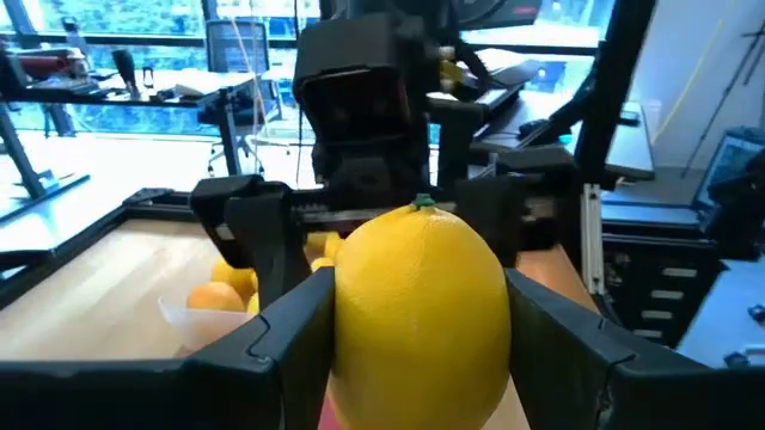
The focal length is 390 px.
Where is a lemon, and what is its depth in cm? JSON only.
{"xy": [418, 376], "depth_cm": 8.4}
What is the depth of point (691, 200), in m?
2.70
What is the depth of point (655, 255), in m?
0.59
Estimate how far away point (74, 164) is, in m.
3.04
